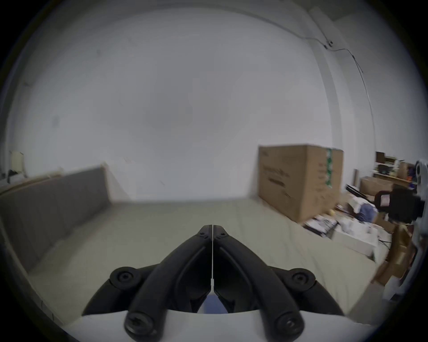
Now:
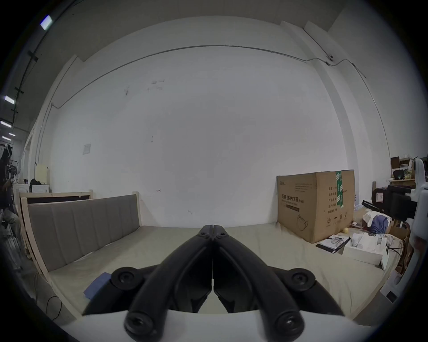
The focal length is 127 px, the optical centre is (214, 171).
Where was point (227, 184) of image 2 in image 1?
[204, 152]
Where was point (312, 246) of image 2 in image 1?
[299, 227]
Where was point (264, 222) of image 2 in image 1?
[243, 195]
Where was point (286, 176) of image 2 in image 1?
[271, 147]
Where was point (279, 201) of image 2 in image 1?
[261, 173]
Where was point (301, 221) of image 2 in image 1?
[286, 197]
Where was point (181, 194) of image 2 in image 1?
[153, 164]
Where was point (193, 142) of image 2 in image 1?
[168, 105]
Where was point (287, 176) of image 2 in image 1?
[271, 147]
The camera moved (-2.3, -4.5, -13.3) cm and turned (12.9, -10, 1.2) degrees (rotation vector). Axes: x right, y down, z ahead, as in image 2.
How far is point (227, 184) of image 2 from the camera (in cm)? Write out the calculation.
In image 1: (204, 152)
Lens distortion: small
With the camera's turn undone = (204, 152) rotated by (-12.9, 10, -1.2) degrees = (226, 181)
Shift in y = 181 - 184 = -3 px, too small to triangulate
Depth by eye ≈ 125.6 cm
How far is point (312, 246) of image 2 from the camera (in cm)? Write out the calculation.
In image 1: (299, 227)
Lens distortion: too large to triangulate
Depth by eye ≈ 55.9 cm
